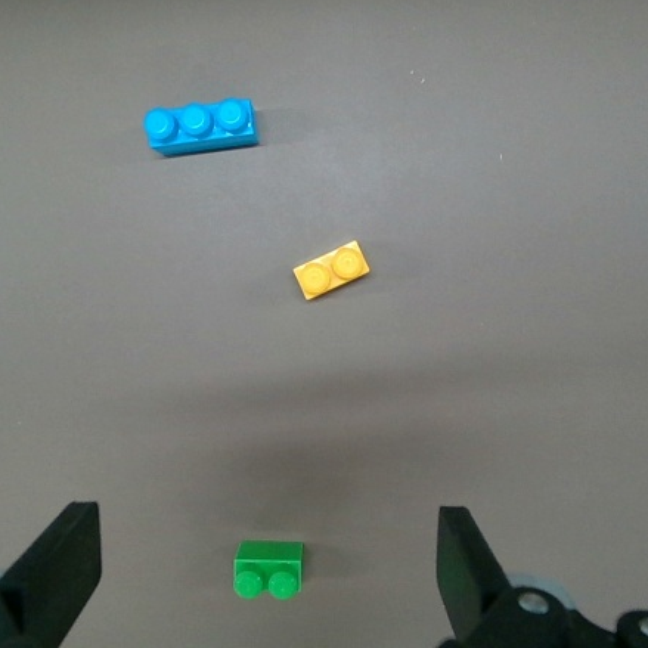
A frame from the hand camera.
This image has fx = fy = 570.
From the camera's view, the hand is located, with respect to the small yellow-orange plastic block seen at (341, 264), on the left.
Sliding the green brick seen at (266, 563) over to the small yellow-orange plastic block seen at (341, 264) would move it in the image in this vertical direction: up.
Looking at the image, the blue brick seen at (220, 124) is positioned relative to the small yellow-orange plastic block seen at (341, 264) in this vertical direction: up.
Increasing the gripper's distance from the green brick seen at (266, 563) requires a lateral move to the right.
